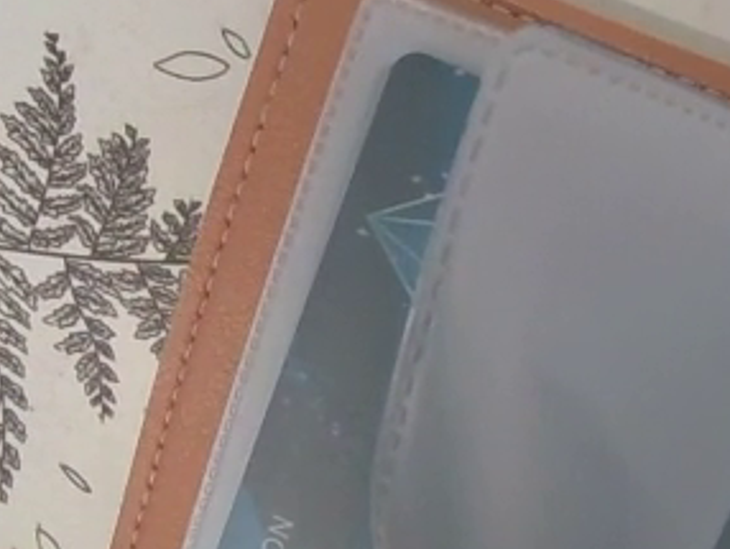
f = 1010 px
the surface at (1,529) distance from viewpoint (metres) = 0.145
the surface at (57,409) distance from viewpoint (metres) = 0.139
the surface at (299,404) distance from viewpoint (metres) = 0.123
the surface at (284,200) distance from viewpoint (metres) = 0.122
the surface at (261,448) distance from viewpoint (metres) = 0.126
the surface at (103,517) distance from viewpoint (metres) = 0.139
